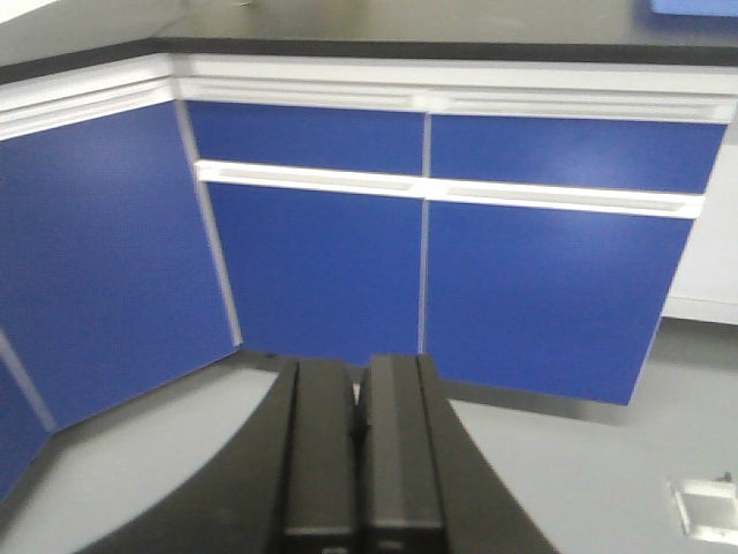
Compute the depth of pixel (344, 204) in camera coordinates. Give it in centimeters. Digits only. 94.5
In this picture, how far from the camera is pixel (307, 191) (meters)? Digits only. 0.944
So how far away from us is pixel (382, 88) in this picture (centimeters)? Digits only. 81.2
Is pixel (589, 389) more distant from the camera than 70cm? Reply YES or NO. YES
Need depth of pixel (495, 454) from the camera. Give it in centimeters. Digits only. 113.1
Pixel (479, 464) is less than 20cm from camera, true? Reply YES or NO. YES
